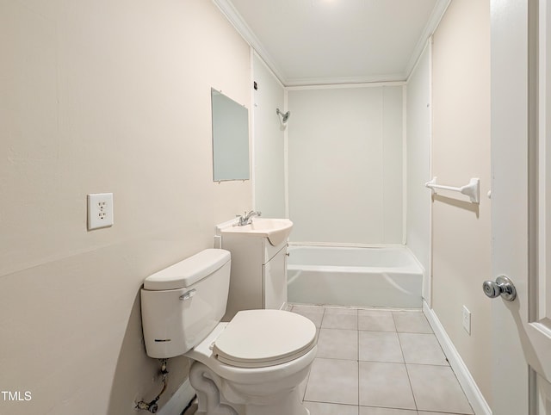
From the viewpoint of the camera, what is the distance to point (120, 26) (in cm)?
124

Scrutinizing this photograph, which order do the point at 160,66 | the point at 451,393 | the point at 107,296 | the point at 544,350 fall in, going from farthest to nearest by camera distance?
the point at 451,393 → the point at 160,66 → the point at 107,296 → the point at 544,350

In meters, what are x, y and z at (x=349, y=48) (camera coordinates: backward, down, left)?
(-3.01, -1.46, -0.68)

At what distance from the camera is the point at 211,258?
5.52 ft

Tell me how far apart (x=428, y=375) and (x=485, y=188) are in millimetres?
1186

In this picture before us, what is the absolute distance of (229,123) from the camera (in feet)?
7.55

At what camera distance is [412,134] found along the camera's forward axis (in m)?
3.45

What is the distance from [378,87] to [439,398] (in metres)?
3.22

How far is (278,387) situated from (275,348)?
0.15 meters

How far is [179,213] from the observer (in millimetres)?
1665

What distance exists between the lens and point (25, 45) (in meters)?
0.87

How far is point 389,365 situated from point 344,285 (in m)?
1.05

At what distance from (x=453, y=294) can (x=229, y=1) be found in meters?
2.39

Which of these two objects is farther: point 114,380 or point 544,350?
point 114,380

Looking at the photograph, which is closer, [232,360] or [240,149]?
[232,360]

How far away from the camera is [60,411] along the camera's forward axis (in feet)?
3.24

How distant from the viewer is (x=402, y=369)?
6.70 ft

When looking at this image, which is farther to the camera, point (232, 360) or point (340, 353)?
point (340, 353)

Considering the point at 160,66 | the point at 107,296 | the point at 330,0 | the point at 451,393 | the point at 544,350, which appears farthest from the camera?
the point at 330,0

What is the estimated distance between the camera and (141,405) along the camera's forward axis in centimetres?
135

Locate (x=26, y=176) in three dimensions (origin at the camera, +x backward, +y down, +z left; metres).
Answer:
(-0.87, -0.08, 0.66)

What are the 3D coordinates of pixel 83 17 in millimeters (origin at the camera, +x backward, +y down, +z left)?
(-1065, -618, 624)

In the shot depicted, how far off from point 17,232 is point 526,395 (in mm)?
1276
